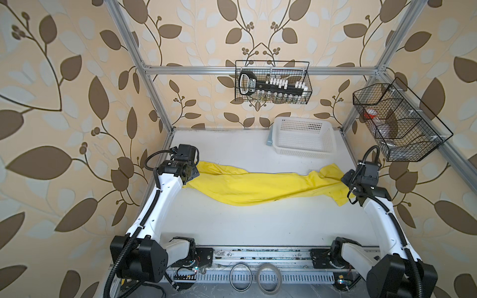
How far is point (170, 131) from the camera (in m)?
1.256
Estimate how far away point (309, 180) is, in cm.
95.8
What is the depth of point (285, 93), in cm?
88.0
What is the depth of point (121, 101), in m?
0.799
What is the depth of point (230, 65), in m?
0.925
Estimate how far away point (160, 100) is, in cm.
109.5
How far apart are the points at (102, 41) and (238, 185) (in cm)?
82.2
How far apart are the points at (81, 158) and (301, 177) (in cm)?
92.2
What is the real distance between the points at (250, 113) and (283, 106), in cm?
21.0
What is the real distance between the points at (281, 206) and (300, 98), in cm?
52.4
